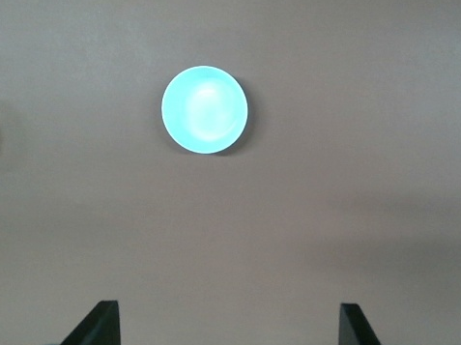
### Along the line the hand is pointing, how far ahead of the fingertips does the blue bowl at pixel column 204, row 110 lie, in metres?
0.409m

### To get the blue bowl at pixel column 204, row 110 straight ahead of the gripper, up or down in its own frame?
up

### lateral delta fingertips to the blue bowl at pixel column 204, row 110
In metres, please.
0.064m to the left

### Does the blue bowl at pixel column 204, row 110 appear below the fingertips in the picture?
no

